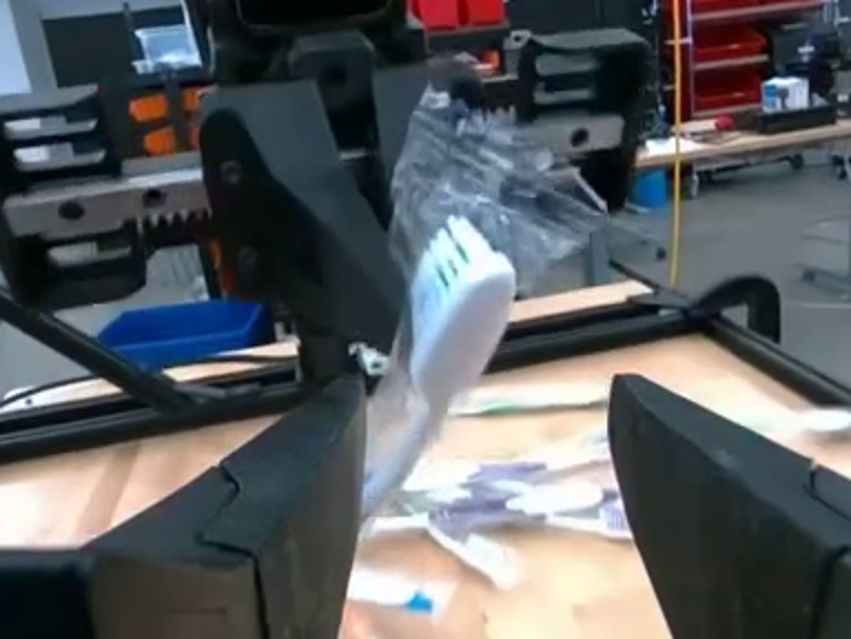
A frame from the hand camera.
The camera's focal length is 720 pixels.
How far laterally do the gripper fingers have to travel to be aligned with the wrapped brush @ (x=446, y=311), in cm?
0.5 centimetres to the left
Along the direction of approach, how far does the wrapped brush @ (x=446, y=311) lie ahead of the tips, in cm?
1.7 centimetres
